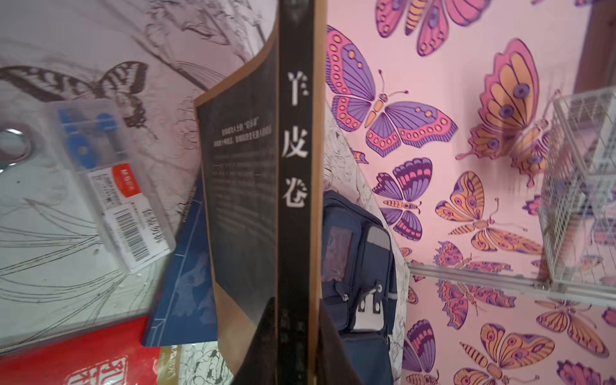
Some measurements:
* **camera-to-spot at [92, 264] distance (centimeters):** 16.3
* **camera-to-spot at [480, 38] distance (centimeters):** 32.6
* **camera-to-spot at [545, 25] distance (centimeters):** 29.5
* **camera-to-spot at [552, 290] distance (centimeters):** 65.5
* **camera-to-spot at [167, 370] distance (centimeters):** 19.4
* **camera-to-spot at [229, 18] distance (centimeters):** 27.8
* **distance camera to the spot at [68, 122] (centimeters):** 15.0
* **Euclidean the spot at [480, 38]–the spot at [92, 264] (centimeters):** 53.3
